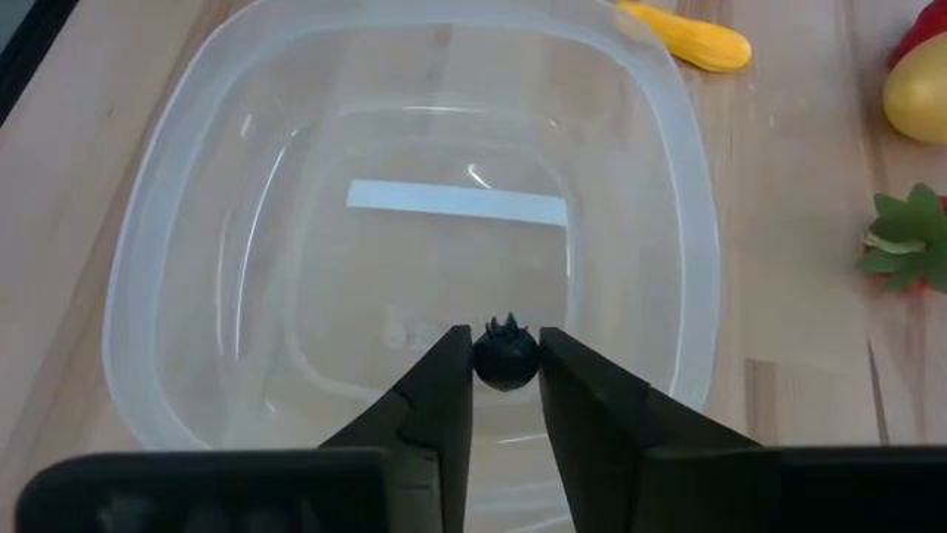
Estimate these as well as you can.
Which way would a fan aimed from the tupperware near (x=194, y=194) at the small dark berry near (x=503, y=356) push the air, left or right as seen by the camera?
Right
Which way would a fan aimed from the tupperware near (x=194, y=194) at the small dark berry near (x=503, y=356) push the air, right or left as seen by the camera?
Right
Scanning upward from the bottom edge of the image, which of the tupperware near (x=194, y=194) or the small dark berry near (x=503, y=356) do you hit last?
The tupperware
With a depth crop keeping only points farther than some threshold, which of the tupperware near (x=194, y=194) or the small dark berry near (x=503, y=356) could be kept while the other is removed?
The tupperware
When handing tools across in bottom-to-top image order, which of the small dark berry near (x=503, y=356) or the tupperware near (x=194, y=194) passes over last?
The tupperware
